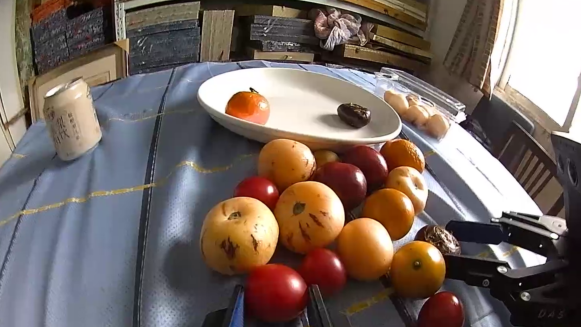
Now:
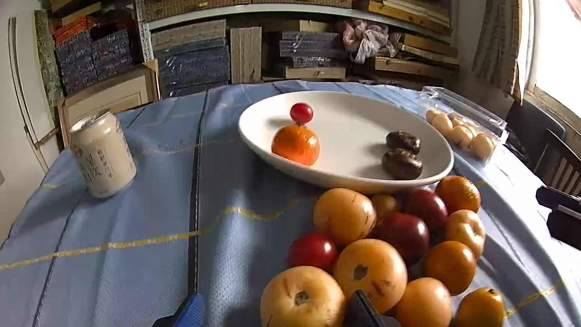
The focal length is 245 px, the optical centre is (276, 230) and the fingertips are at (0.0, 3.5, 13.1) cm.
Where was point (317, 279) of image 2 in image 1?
[252, 203]
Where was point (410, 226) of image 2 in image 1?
[348, 172]
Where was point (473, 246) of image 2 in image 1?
[413, 197]
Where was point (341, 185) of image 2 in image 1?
[285, 140]
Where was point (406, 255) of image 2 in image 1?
[345, 199]
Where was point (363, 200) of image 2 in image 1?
[303, 148]
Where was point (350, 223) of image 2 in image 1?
[291, 166]
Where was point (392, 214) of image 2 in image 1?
[332, 163]
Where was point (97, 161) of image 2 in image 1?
[67, 123]
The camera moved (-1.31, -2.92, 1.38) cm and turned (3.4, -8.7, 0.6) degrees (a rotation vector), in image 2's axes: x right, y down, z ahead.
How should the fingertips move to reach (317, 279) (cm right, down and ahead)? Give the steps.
Match in image 1: (252, 203)
Lens distortion: small
Without the rotation = (252, 203) rotated by (-3.4, 8.7, -0.6) degrees = (289, 218)
Disparity in y = 218 - 279 = -61 px
Pixels from centre = 218 - 230 = -12 px
Depth = (focal length * move down - pixels from centre * move ahead) / disparity = (245 * (-2.92) - (-12) * 1.38) / (-61) = (-715.4 - (-16.56)) / (-61) = -698.84 / (-61) = 11.5 cm
Right of the camera = (x - centre x) * depth / focal length = (317 - 276) * 11.5 / 245 = 1.9 cm
Down from the camera = (y - centre y) * depth / focal length = (279 - 230) * 11.5 / 245 = 2.3 cm
From the fingertips = (right, down, depth) - fingertips = (1.9, 2.3, 11.5) - (0.0, 3.5, 13.1) = (1.9, -1.2, -1.6) cm
Between the fingers? maybe
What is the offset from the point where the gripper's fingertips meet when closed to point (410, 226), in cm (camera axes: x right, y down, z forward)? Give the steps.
Match in image 1: (348, 172)
Lens distortion: significant, but it mostly cancels in the depth
Without the rotation = (348, 172) rotated by (-3.4, 8.7, -0.6) degrees = (389, 183)
Disparity in y = 183 - 226 = -43 px
Pixels from centre = 183 - 230 = -47 px
Depth = (focal length * move down - pixels from centre * move ahead) / disparity = (245 * (-2.92) - (-47) * 1.38) / (-43) = (-715.4 - (-64.86)) / (-43) = -650.54 / (-43) = 15.1 cm
Right of the camera ≈ 9.2 cm
Down from the camera ≈ -0.3 cm
From the fingertips = (right, down, depth) - fingertips = (9.2, -0.3, 15.1) - (0.0, 3.5, 13.1) = (9.2, -3.8, 2.0) cm
Between the fingers? no
